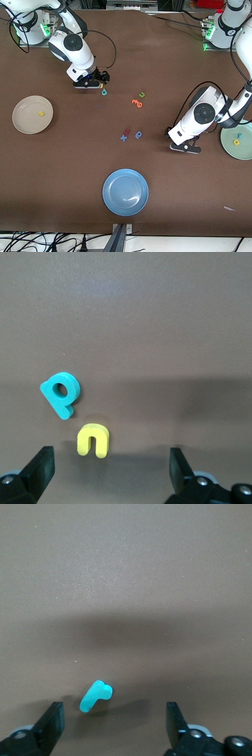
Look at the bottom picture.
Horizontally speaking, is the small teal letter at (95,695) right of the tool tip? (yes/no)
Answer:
No
